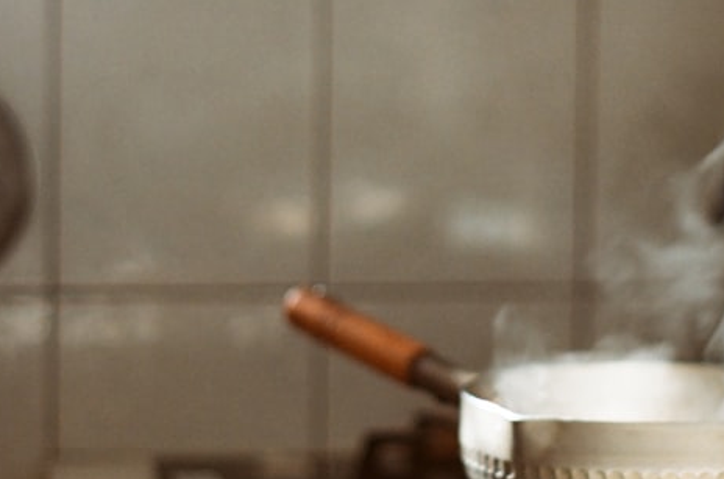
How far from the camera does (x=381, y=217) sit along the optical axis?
1747 mm

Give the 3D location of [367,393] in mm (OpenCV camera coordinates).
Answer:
(6, 146, 1763)

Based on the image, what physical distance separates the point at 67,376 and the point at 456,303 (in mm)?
366

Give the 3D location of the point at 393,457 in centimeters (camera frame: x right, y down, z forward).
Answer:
(3, 19, 160)

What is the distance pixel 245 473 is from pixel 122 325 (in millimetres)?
191

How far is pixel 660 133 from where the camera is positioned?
1.77 meters

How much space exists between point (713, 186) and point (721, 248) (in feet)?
0.20

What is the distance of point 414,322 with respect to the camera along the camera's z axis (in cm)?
176

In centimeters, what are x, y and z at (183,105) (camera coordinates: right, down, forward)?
(-16, -12, 171)

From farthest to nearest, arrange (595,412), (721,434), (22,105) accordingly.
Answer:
(22,105), (595,412), (721,434)

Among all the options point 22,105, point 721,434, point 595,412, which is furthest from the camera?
point 22,105

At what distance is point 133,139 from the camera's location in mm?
1706

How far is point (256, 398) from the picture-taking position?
175 centimetres

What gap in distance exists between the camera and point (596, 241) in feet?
5.82

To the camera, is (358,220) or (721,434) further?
(358,220)

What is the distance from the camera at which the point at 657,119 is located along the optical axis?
177 centimetres

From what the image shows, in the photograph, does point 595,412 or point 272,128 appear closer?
point 595,412

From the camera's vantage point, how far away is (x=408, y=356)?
1.30 meters

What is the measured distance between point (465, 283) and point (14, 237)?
16.5 inches

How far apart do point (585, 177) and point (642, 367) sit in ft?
1.64

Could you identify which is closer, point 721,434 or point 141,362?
point 721,434

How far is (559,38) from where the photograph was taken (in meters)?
1.75

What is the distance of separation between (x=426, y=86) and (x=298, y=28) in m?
0.13
